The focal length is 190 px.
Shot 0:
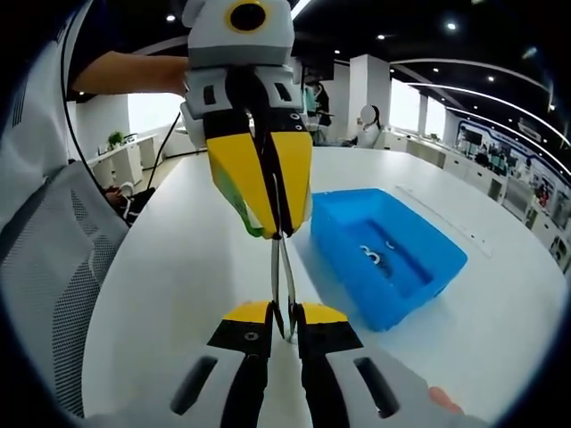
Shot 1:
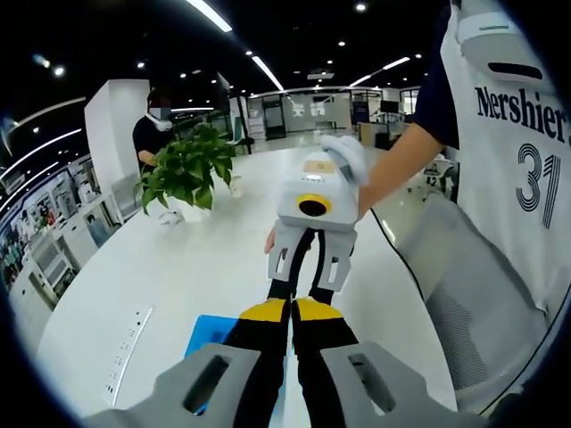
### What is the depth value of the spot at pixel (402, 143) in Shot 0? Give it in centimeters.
approx. 238.7cm

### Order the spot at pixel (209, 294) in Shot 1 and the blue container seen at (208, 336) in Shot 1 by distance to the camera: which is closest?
the blue container seen at (208, 336) in Shot 1

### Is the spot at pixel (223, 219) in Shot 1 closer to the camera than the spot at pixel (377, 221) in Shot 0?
no

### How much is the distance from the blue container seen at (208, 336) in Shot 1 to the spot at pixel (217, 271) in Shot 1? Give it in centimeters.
approx. 18.5cm

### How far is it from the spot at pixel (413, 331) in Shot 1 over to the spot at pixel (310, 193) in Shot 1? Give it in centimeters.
approx. 29.6cm

